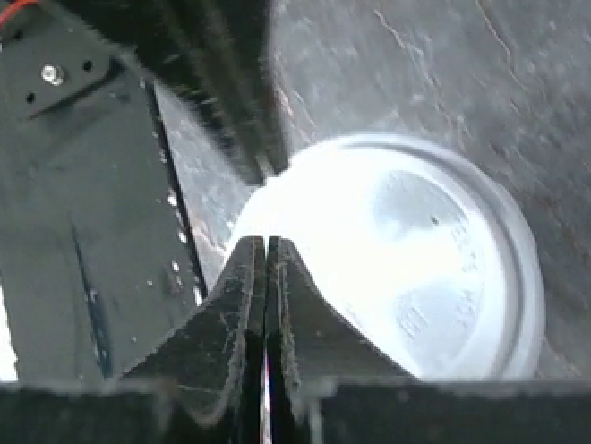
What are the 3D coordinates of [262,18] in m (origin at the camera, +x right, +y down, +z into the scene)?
(-0.005, -0.032, 0.108)

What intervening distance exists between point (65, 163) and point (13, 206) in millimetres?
40

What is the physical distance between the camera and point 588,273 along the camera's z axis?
26.0 centimetres

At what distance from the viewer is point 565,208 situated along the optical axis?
265 millimetres

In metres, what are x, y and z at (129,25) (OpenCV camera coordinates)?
(-0.024, -0.029, 0.100)

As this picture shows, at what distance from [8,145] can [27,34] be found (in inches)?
2.46

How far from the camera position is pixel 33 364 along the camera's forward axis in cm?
35.9

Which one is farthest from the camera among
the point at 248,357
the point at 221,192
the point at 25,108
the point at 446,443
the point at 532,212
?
the point at 25,108

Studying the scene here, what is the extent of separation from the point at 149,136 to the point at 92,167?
0.037m

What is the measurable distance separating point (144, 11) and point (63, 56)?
291mm

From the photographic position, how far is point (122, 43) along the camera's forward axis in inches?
4.05

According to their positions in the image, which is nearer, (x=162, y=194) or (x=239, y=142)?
(x=239, y=142)

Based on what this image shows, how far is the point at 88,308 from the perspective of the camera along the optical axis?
1.140 ft

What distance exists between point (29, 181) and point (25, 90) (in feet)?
0.165

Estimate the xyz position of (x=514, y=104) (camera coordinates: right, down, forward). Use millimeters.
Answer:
(86, -46, 275)

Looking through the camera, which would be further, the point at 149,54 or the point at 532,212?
the point at 532,212

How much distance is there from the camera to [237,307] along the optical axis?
0.347ft

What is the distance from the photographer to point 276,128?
137mm

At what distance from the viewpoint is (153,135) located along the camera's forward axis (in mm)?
345

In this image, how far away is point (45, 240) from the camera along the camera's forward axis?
363 millimetres

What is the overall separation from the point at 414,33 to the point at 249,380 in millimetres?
241

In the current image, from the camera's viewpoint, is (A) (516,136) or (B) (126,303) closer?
(A) (516,136)

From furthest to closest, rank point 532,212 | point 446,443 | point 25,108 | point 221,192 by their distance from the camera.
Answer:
point 25,108 → point 221,192 → point 532,212 → point 446,443
